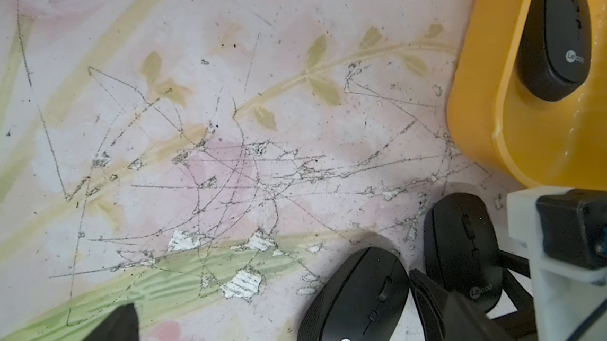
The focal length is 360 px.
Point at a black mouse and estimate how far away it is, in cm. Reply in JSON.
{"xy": [349, 322], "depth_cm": 24.4}
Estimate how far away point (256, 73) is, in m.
0.251
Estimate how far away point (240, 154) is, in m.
0.250
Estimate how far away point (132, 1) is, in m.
0.228
